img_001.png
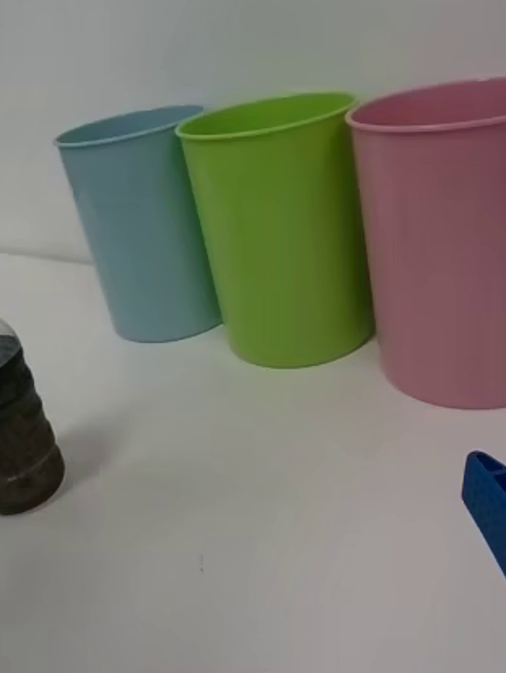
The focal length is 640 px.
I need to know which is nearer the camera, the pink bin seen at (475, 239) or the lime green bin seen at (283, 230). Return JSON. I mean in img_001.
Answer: {"answer": "pink bin"}
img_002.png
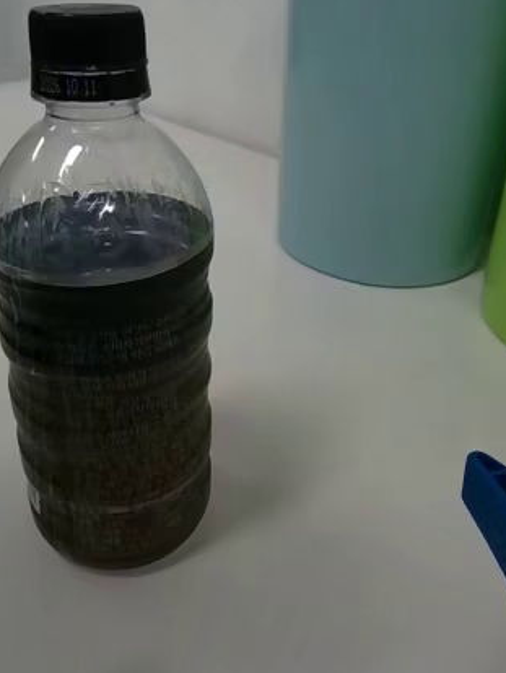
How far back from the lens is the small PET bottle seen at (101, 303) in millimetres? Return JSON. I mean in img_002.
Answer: {"answer_mm": 169}
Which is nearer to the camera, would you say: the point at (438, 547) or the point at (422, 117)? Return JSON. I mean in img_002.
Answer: {"answer": "point at (438, 547)"}
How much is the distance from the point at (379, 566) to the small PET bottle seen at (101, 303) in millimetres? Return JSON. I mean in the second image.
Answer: {"answer_mm": 146}
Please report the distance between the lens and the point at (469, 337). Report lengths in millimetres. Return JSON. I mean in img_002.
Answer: {"answer_mm": 373}
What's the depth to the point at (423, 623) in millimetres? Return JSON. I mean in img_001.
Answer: {"answer_mm": 353}
